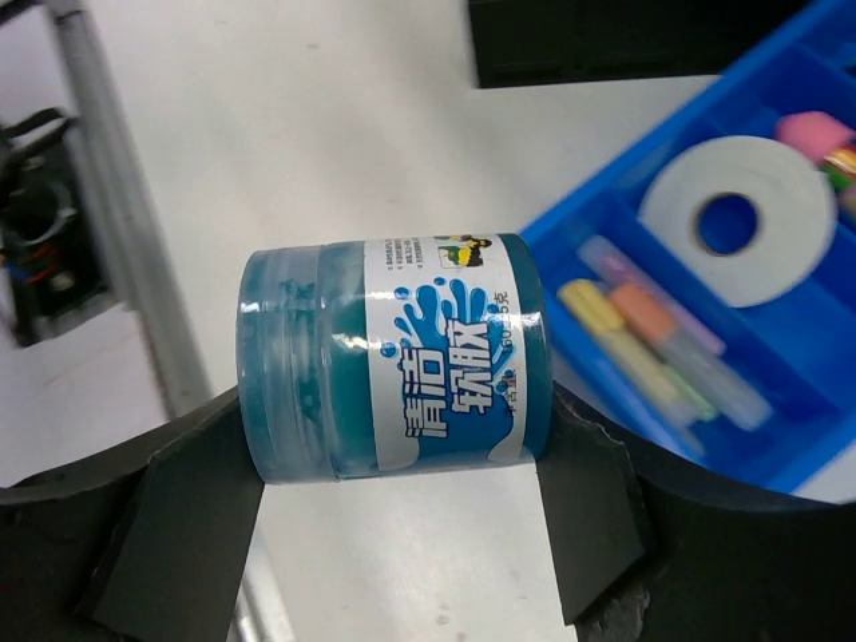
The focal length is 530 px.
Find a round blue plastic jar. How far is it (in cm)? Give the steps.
Location: (352, 393)
Opposite edges: (238, 368), (548, 345)
Span in the image = √((548 - 238)² + (368 - 345)²) = 311 px
Actual span ≈ 6.9 cm
Distance = focal length × actual span / span in the image = 530 × 6.9 / 311 = 11.8 cm
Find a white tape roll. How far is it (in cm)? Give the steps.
Location: (792, 197)
Opposite edges: (683, 153), (809, 272)
Span in the image = √((809 - 683)² + (272 - 153)²) = 173 px
Actual span ≈ 10.7 cm
Distance = focal length × actual span / span in the image = 530 × 10.7 / 173 = 32.8 cm
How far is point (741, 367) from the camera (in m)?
0.328
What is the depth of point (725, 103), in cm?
33.3
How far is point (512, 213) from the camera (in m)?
0.418
